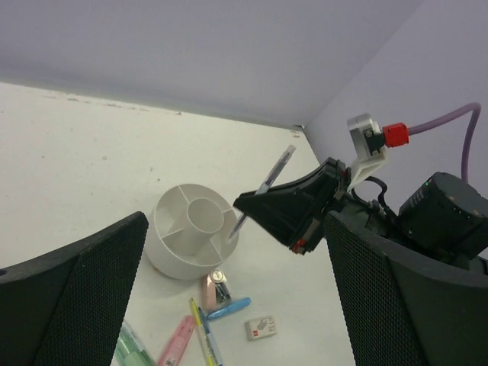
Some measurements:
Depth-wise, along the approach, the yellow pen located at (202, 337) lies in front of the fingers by 5 centimetres.
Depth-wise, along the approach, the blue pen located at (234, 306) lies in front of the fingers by 10 centimetres.
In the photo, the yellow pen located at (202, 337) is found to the left of the gripper.
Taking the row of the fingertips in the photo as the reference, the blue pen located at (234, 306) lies below it.
